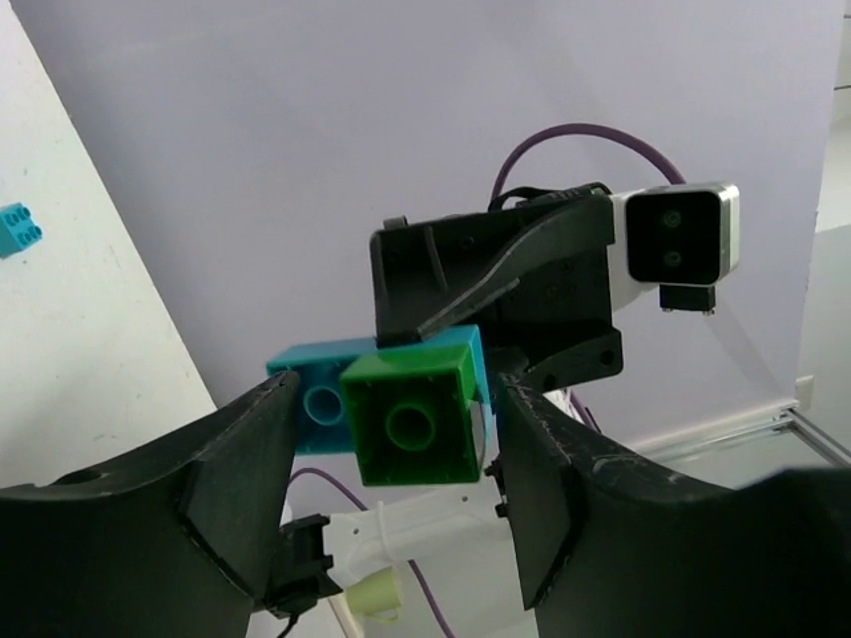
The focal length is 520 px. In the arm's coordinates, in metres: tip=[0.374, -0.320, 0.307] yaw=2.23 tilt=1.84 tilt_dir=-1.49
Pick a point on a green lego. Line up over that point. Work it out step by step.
Green lego: pixel (412, 423)
Where the gripper would land: (396, 382)
Gap right in the image ~ 0.011 m
Gap up in the image ~ -0.015 m
Image right, in the arm's axes = (cos(yaw), sin(yaw)) = (cos(2.23), sin(2.23)) = (-0.612, 0.790)
Image up, in the arm's axes = (-sin(yaw), cos(yaw)) = (-0.790, -0.612)
Move = gap right * image right + gap up * image up = 0.011 * (-0.612, 0.790) + (-0.015) * (-0.790, -0.612) = (0.005, 0.018) m
Goal = tip + move = (0.374, -0.320) + (0.005, 0.018) = (0.379, -0.302) m
Length of the move = sqrt(0.005**2 + 0.018**2) = 0.019 m
Already lined up (within 0.02 m)? 0.019 < 0.02, so yes
